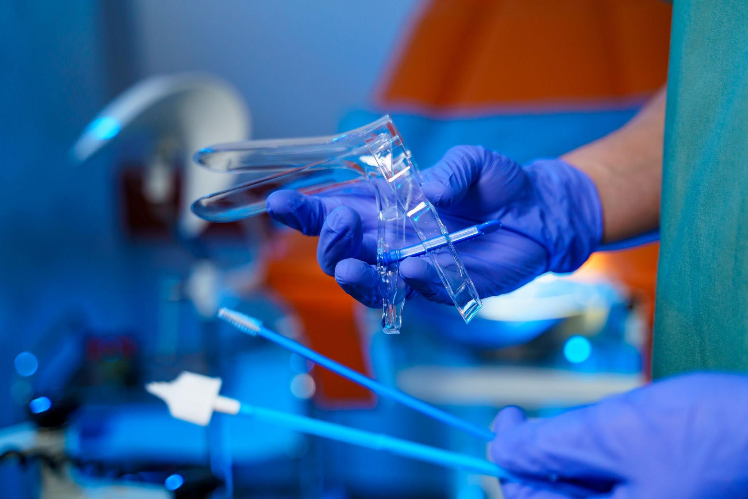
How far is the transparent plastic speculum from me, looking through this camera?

~44.5 cm.

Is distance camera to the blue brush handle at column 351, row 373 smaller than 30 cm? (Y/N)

N.

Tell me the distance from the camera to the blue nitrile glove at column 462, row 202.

~45.2 cm.

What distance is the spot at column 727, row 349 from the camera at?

~36.8 cm.

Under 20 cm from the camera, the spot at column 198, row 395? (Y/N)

N.

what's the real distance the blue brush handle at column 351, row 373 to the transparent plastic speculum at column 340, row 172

~11.2 cm.

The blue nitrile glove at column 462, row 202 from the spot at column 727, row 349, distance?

~14.9 cm.

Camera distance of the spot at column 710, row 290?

~37.8 cm.

